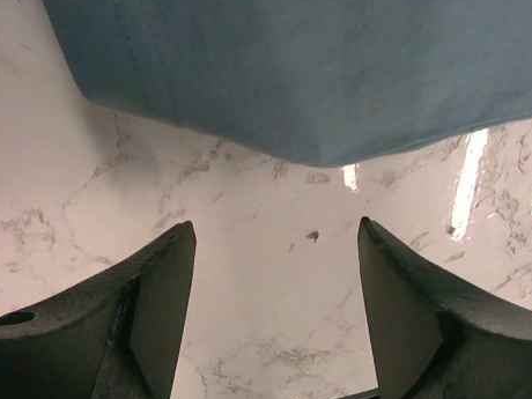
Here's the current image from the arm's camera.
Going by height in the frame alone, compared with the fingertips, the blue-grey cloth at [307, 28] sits higher.
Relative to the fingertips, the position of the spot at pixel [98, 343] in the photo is lower.
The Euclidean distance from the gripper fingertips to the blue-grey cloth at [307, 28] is 65 millimeters.
